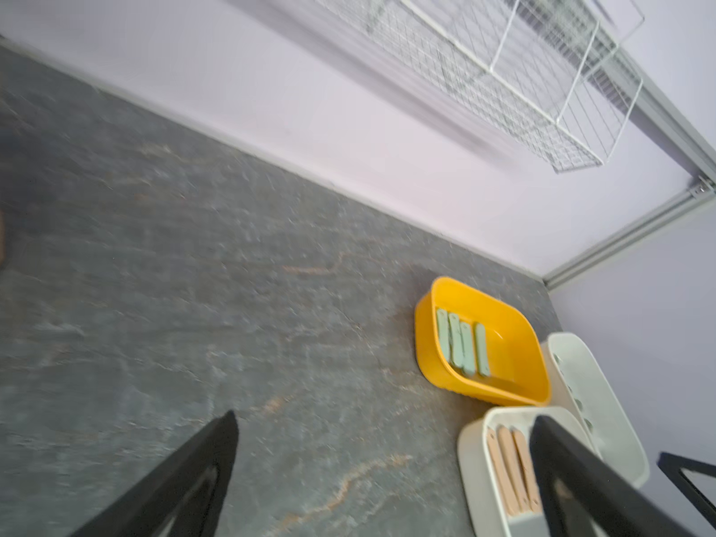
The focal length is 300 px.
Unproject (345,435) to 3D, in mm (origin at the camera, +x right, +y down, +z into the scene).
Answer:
(-13, 183, 357)

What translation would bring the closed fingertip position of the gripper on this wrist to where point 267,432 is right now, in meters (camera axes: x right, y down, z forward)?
(-0.098, 0.111, 0.227)

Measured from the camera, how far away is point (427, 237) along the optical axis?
25.49 inches

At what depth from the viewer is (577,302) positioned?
783 mm

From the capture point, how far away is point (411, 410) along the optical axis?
41.6cm

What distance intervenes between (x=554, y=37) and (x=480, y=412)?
1.739ft

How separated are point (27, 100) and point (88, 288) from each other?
0.255 metres

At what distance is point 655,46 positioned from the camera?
16.06 inches

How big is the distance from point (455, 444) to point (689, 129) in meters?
0.638

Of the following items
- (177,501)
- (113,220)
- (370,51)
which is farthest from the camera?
(370,51)

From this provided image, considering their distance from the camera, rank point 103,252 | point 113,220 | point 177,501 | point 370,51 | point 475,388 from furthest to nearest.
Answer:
1. point 370,51
2. point 475,388
3. point 113,220
4. point 103,252
5. point 177,501

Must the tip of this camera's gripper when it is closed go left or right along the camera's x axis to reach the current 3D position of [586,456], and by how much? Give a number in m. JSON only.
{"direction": "right", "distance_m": 0.051}

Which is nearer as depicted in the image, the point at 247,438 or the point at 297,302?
the point at 247,438

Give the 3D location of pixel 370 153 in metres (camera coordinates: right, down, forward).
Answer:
(0.026, -0.201, 0.559)

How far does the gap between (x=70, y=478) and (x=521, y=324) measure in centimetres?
61.2

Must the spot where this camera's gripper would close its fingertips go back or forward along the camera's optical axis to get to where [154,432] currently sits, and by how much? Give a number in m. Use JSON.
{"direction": "forward", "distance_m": 0.187}

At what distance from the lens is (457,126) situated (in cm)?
52.5

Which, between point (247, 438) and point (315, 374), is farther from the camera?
point (315, 374)

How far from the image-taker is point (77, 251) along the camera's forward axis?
32.7cm

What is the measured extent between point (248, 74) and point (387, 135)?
0.235 m

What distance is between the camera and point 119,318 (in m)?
0.314

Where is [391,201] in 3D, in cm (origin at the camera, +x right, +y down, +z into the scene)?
(7.3, -13.3, 63.4)

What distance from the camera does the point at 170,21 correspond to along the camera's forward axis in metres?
0.406

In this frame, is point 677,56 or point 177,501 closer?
point 177,501

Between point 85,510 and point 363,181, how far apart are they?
21.21 inches

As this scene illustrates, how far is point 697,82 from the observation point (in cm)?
44.6

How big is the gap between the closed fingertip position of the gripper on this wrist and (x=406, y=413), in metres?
0.345
